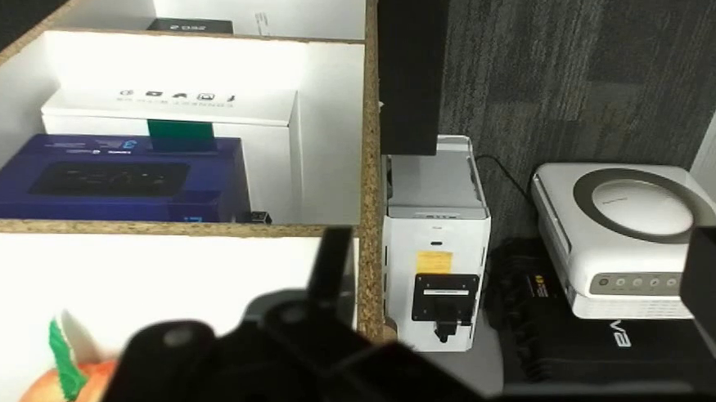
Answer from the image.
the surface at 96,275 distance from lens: 342 mm.
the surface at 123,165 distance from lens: 482 mm.
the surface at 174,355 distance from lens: 102 mm.
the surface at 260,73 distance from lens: 547 mm.
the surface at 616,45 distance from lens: 1261 mm.
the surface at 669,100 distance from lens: 1313 mm.
